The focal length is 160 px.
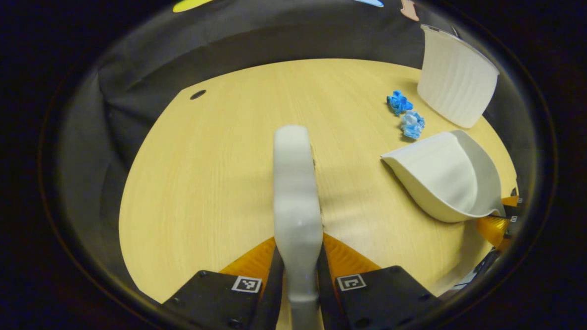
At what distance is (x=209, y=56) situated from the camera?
1.203 feet

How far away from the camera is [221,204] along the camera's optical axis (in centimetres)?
17.9

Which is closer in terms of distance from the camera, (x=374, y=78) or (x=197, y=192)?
(x=197, y=192)

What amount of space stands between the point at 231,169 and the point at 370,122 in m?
0.234

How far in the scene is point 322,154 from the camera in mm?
208

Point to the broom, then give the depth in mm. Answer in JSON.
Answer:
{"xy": [294, 192], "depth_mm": 116}

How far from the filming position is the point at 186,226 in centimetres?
16.1

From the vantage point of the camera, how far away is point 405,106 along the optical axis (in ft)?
0.752

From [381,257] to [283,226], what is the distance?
120 mm

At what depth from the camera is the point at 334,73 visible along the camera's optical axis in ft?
1.183

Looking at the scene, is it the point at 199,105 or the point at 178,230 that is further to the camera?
the point at 199,105

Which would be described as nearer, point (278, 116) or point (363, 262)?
point (363, 262)

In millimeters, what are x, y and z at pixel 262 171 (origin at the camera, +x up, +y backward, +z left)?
(-10, -200, 40)

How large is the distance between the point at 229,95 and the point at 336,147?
30.1cm

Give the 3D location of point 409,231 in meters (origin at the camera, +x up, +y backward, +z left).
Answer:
(-0.088, -0.134, -0.135)

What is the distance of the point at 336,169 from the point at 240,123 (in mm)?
186

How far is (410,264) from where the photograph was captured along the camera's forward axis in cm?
10.7

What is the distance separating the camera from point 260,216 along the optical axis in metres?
0.167
